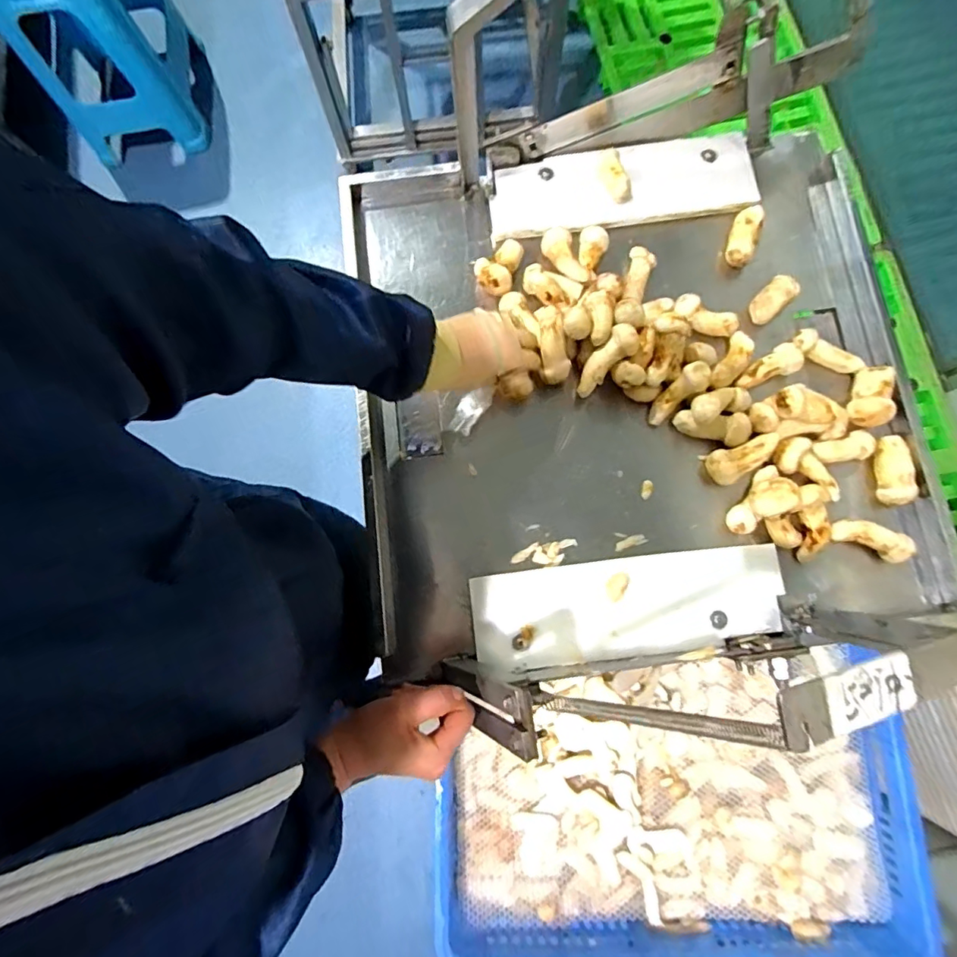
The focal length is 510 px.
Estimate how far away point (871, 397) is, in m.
0.531
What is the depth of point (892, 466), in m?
0.528
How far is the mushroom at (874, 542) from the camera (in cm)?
52.4
